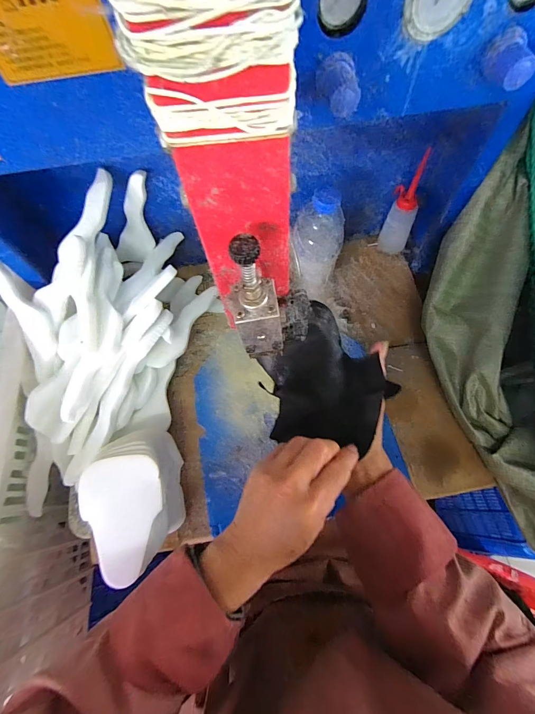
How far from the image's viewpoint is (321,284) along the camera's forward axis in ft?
1.99

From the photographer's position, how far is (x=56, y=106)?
29.6cm

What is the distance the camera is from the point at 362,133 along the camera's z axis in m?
0.47

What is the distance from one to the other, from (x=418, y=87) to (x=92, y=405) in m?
0.56

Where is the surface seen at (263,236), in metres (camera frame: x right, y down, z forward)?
(-0.003, -0.080, 0.217)

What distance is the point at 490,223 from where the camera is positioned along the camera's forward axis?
0.47 meters

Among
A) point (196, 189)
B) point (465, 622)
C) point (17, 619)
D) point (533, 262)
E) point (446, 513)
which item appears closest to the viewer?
point (196, 189)

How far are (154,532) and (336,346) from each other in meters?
0.32

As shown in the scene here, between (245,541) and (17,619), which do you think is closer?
(245,541)

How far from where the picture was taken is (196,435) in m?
0.52

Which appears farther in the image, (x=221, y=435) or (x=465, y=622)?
(x=221, y=435)

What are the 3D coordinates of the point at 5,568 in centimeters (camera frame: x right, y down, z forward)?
(-37.1, 30.0, 46.3)

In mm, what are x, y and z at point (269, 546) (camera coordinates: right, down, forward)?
(2, 157, 272)

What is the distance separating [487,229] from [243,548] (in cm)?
52.1

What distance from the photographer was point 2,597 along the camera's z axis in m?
0.46

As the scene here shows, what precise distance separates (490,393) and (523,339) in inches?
5.65

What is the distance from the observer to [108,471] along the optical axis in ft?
1.34

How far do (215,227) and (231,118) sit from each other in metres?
0.07

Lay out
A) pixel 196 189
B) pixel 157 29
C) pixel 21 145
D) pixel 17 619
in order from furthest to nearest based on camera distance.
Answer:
pixel 17 619 > pixel 21 145 > pixel 196 189 > pixel 157 29

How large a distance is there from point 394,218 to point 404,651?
1.970 ft

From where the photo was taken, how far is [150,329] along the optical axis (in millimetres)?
474

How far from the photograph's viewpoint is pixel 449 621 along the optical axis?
11.07 inches

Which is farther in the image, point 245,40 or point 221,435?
point 221,435
